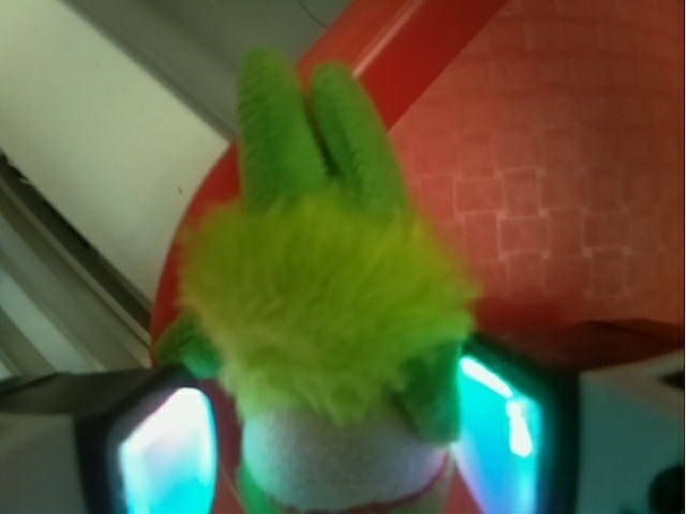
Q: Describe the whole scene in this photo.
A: A green plush toy with two long upright parts, a fluffy yellow-green middle and a whitish section below sits between two gripper fingers. Behind it is a red surface with a woven-looking pattern and a raised, curved rim. Pale and grey surfaces are visible at the upper left, and the picture is rather blurry.
Q: How far does the red tray at [557, 162] lie from the point of view of this shot? Round it.
A: 7cm
Q: What is the depth value of pixel [549, 30]? Round it.
A: 7cm
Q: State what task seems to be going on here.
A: A gripper seems to be picking up or putting down a soft toy at the edge of a red tray-like object.
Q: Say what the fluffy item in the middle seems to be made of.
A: It seems to be made of soft plush fabric with fuzzy artificial fur.
